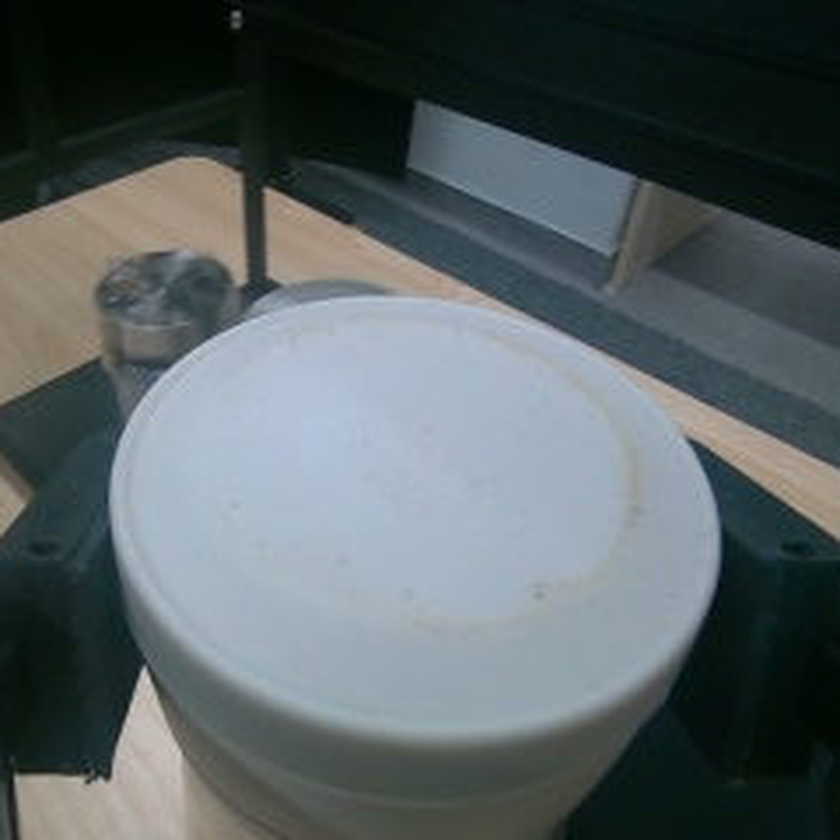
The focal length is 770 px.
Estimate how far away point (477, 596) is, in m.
0.066
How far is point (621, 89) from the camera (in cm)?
25.7
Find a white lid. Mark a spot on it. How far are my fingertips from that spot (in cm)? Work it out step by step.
Where the fingertips would meet: pixel (374, 465), depth ≈ 11.2 cm
White lid: pixel (411, 491), depth ≈ 7.5 cm
Forward = object depth − fingertip depth = 7.5 − 11.2 = -3.7 cm
Right of the fingertips ≈ 0.1 cm
Down from the fingertips ≈ 0.0 cm
Straight-line distance = √(forward² + right² + down²) = √((-3.7)² + 0.1² + 0.0²) = 3.7 cm
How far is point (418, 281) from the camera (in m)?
0.568
